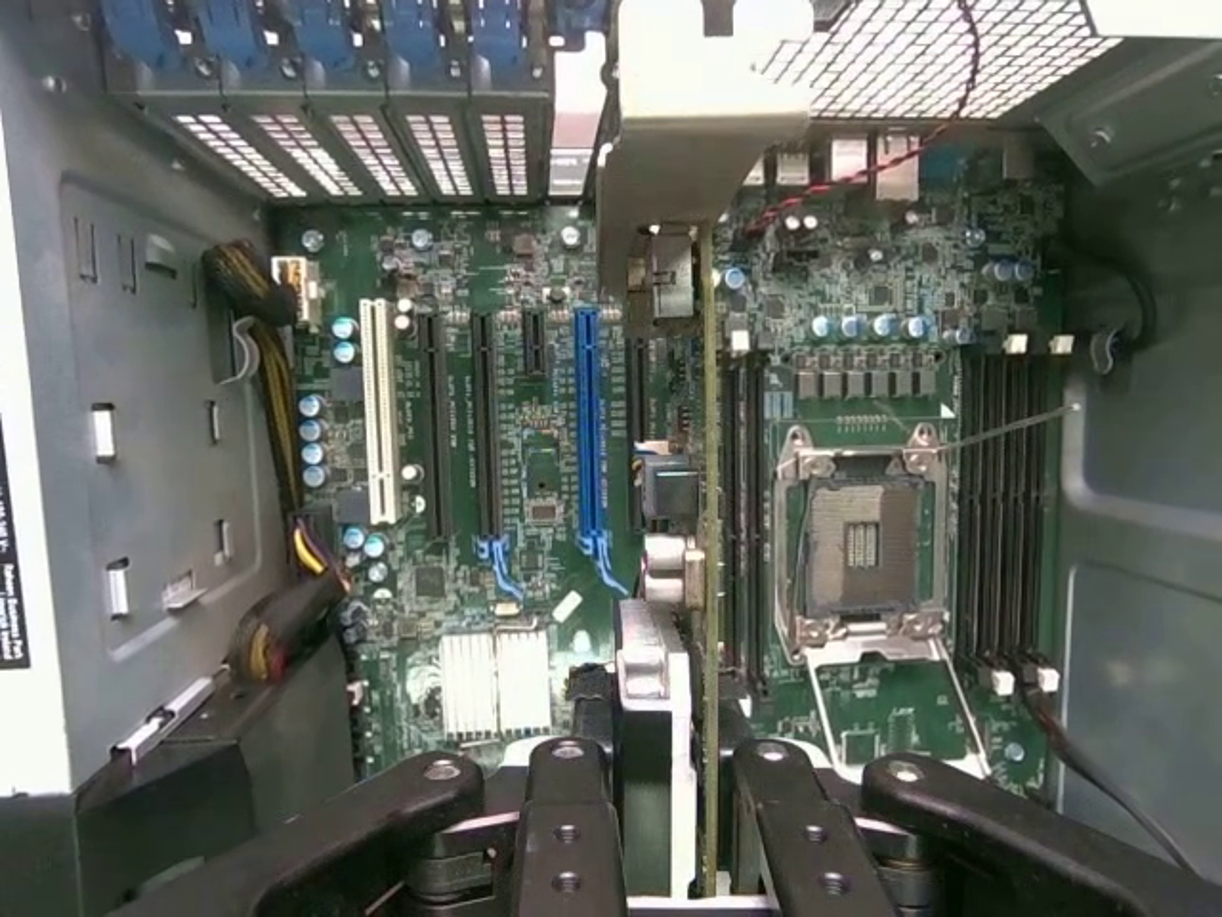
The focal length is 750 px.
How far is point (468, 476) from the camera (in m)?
0.304
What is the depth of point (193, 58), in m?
0.179
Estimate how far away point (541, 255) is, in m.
0.300
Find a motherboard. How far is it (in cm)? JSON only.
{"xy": [489, 405], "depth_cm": 30.1}
